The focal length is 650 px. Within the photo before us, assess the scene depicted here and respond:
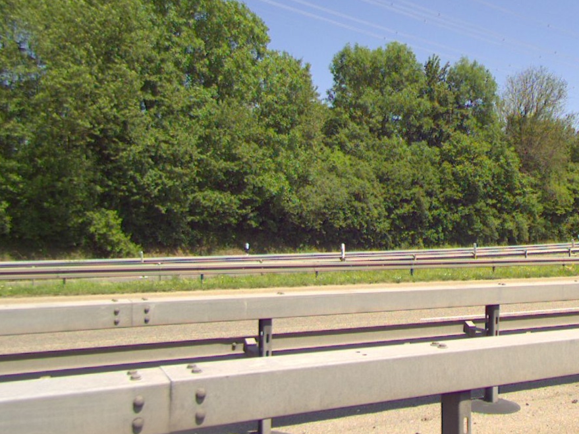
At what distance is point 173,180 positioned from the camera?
115 feet

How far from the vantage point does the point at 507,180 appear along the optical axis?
161ft

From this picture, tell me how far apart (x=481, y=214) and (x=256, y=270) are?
86.6 ft

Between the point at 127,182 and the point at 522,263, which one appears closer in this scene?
the point at 522,263

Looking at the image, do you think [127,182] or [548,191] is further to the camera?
[548,191]

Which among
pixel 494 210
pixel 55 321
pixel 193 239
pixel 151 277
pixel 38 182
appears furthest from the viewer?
pixel 494 210

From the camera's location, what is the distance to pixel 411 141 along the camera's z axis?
45.8 m

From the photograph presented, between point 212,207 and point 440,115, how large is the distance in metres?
22.1

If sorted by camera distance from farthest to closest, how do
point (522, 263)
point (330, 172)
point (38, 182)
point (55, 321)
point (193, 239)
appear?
point (330, 172)
point (193, 239)
point (38, 182)
point (522, 263)
point (55, 321)

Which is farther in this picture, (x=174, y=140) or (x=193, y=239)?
(x=193, y=239)

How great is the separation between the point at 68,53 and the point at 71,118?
9.33ft

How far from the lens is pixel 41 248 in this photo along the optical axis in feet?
108

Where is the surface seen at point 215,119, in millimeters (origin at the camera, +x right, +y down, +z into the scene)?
(-4027, -5247, 37450)

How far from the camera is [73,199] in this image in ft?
107

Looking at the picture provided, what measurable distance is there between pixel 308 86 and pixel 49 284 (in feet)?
97.0

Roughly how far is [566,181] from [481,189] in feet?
33.4

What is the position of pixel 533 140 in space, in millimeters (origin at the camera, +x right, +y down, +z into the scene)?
(20658, -6260, 52658)

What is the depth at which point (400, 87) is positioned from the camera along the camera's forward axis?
46374 mm

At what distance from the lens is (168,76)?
35973 mm

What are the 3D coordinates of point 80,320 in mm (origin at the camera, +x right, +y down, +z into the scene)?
(-3520, 1706, 11888)

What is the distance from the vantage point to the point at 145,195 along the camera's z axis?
112ft

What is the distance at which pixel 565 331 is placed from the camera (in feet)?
19.9

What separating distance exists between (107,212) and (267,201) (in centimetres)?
913
